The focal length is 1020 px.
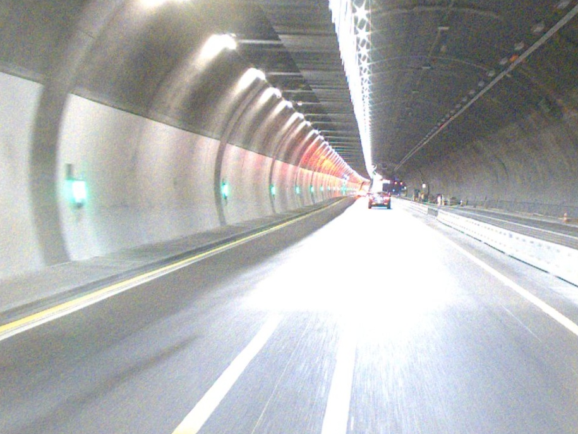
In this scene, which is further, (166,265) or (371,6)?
(371,6)

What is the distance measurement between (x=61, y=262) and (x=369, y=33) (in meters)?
25.7

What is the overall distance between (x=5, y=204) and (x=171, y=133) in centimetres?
1241

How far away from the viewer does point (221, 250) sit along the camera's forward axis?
25046 millimetres

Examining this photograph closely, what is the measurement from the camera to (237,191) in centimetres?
4421

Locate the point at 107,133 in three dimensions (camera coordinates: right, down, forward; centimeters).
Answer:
(-387, -172, 2240)

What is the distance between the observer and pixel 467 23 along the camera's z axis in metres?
40.8

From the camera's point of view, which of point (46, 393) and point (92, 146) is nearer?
point (46, 393)

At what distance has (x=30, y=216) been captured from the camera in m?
17.6

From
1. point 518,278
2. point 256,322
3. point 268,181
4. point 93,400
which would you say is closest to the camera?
point 93,400

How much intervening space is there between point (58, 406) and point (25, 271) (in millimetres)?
9752

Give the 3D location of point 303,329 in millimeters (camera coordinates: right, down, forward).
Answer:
(168, 1180, 11278)

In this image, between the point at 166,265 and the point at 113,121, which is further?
the point at 113,121

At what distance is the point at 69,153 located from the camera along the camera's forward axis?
1996cm

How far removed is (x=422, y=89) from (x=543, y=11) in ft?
112

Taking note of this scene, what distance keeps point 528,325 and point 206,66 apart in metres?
18.4

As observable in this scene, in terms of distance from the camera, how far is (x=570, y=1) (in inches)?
1221

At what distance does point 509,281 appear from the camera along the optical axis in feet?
56.2

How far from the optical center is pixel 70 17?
17413mm

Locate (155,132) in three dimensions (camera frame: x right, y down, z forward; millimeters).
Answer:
(-3421, -2090, 26902)

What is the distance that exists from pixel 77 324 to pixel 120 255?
32.5 ft

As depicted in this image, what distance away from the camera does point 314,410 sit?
7.18 meters

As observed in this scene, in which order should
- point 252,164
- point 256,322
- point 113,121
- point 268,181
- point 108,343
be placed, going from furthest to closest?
point 268,181 → point 252,164 → point 113,121 → point 256,322 → point 108,343
